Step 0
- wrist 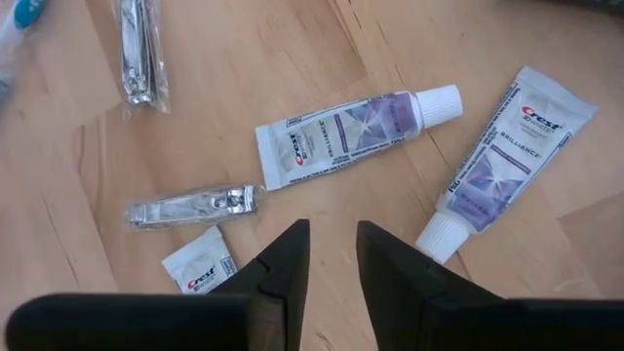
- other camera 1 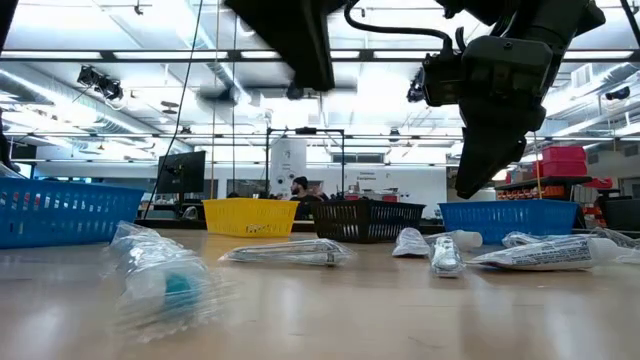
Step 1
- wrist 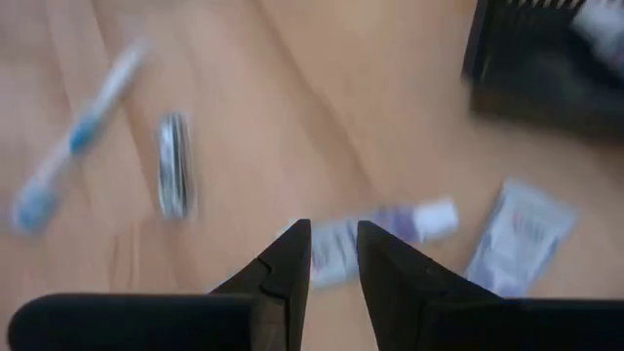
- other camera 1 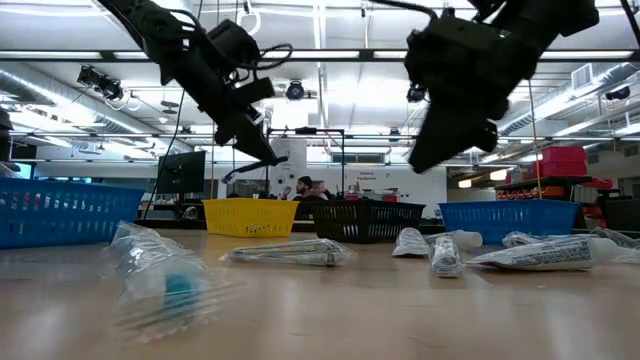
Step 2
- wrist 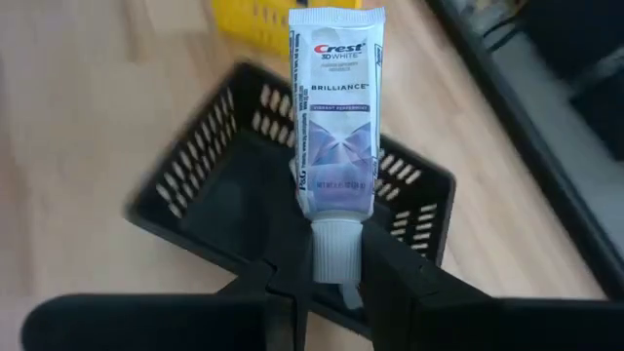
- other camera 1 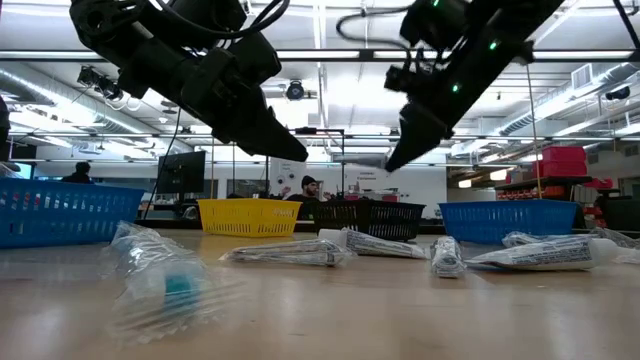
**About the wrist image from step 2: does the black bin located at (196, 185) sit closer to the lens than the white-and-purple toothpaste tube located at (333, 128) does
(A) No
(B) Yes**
A

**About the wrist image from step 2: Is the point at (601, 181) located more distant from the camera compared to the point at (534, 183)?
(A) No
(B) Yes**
B

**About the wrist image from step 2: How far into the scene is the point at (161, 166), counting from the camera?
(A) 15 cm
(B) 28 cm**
A

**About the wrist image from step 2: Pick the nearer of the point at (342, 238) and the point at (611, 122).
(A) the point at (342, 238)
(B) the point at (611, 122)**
A

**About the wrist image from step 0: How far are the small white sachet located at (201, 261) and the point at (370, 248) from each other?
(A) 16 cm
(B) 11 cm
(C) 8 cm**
B

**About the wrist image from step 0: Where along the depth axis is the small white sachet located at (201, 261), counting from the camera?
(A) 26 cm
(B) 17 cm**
B

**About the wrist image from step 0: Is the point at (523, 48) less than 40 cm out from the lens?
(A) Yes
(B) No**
A

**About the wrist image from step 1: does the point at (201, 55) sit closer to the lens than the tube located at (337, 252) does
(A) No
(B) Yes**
A

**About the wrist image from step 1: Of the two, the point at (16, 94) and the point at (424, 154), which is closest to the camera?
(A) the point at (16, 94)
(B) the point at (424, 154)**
B

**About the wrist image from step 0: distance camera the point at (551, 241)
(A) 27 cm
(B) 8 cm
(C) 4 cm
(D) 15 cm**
D

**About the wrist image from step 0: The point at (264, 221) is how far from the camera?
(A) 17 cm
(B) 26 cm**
A

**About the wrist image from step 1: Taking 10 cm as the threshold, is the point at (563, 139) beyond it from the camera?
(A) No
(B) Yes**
B

